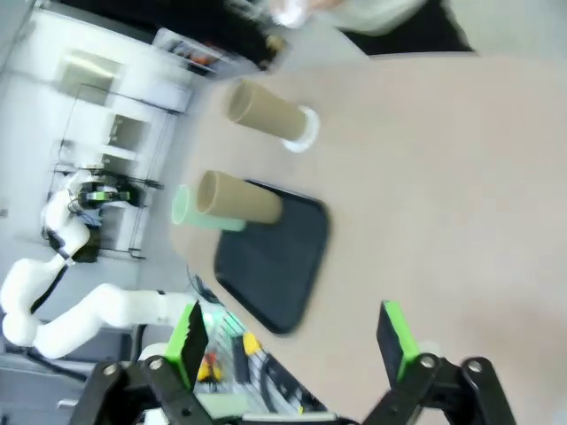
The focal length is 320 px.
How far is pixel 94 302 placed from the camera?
0.84 meters

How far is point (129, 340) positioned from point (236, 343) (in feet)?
14.93

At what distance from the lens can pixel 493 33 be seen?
3.513 feet

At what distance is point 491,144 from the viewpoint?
350mm

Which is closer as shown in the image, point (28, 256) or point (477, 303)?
point (477, 303)

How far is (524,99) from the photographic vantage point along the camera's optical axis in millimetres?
314

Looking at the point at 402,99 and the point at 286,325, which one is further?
the point at 286,325

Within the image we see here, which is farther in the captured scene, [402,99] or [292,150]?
[292,150]

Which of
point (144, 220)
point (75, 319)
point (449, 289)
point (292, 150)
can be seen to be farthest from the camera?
point (144, 220)

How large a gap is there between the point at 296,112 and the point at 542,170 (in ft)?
1.47

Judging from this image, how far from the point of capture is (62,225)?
0.87 m

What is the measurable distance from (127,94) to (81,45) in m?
0.96

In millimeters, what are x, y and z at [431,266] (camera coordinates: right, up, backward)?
(195, -57, -396)

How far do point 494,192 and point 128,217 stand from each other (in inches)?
173.96

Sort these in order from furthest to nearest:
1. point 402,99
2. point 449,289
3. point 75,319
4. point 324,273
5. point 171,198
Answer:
point 171,198
point 75,319
point 324,273
point 402,99
point 449,289

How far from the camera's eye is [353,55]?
177.1cm

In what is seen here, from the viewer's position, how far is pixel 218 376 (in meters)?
0.97

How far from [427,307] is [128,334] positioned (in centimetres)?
515.2

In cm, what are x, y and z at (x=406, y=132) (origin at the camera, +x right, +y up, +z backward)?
(18.6, 14.0, -45.6)

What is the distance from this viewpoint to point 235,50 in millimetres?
2296

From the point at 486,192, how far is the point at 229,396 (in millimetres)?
833

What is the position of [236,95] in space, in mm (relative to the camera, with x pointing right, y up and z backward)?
(-90, 240, -566)

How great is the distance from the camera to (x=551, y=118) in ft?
0.94
